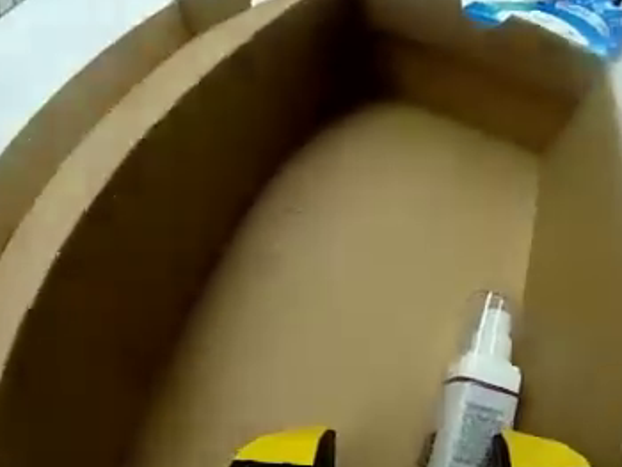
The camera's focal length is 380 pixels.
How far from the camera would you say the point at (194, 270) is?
6 inches.
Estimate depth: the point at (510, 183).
8 inches.
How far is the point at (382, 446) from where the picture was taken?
5 inches.
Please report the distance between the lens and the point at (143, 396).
6 inches.
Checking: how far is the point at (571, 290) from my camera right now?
5 inches.
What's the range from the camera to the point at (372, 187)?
8 inches.
